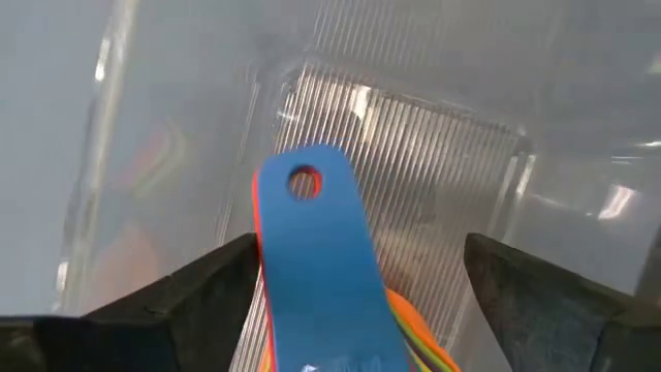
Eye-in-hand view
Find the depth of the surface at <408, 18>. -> ~15.1 centimetres
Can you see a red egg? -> no
